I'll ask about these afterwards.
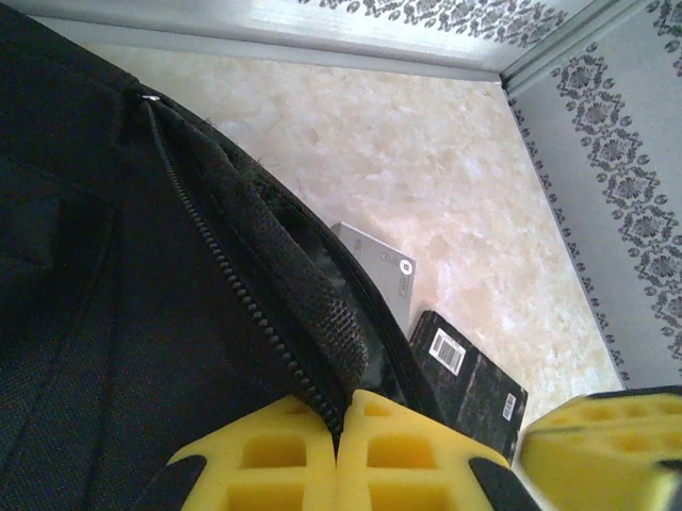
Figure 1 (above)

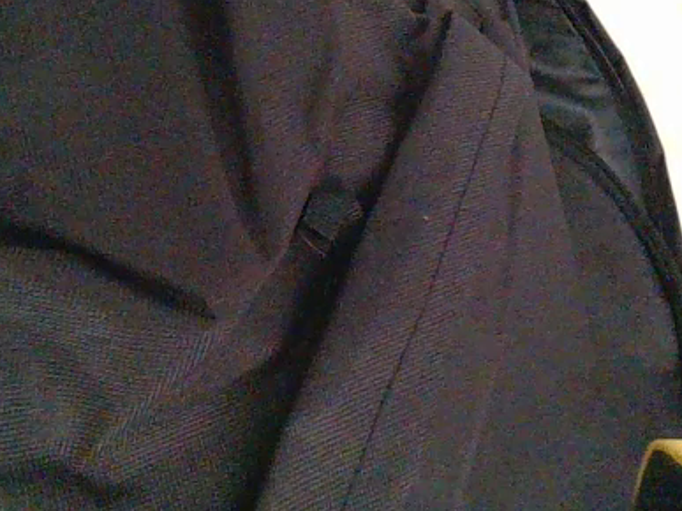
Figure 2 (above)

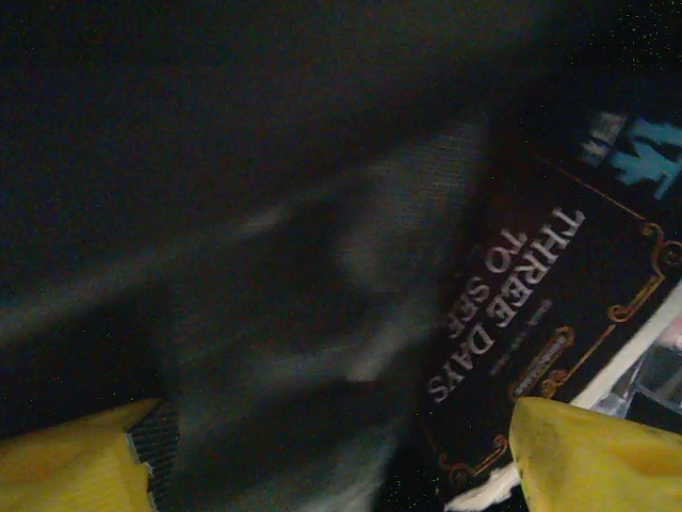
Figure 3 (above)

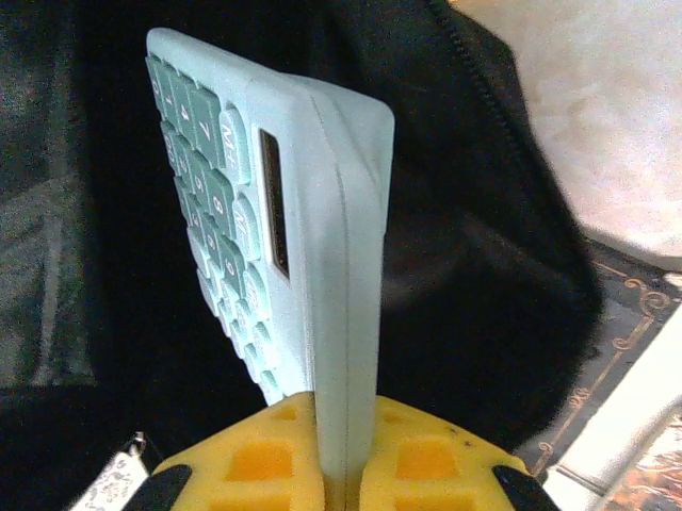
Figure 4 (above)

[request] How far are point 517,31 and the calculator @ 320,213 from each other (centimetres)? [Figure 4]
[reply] It comes to 17.6cm.
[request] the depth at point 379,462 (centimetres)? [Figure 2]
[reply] It's about 17.6cm away.
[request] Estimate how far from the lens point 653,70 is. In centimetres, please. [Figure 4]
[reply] Maybe 16.1cm.
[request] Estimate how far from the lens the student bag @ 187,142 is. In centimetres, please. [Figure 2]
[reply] 16.0cm.
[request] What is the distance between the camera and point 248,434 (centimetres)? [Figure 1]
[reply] It's roughly 7.1cm from the lens.
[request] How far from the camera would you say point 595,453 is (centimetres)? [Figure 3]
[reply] It's 6.6cm away.
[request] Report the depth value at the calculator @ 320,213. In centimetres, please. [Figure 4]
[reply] 6.0cm or so.
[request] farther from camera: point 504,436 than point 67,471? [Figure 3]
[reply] Yes
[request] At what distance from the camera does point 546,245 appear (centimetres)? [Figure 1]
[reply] Close to 56.9cm.
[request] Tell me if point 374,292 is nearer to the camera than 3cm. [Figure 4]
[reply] No
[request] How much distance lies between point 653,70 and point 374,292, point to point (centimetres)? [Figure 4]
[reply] It comes to 17.1cm.
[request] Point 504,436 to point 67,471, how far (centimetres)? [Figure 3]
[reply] It comes to 11.6cm.
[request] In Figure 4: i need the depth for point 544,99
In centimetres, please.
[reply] 18.6cm from the camera.
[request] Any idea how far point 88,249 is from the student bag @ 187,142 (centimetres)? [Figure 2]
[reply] Estimated: 3.4cm.
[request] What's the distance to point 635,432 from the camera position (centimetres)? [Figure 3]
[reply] It's roughly 7.3cm from the lens.
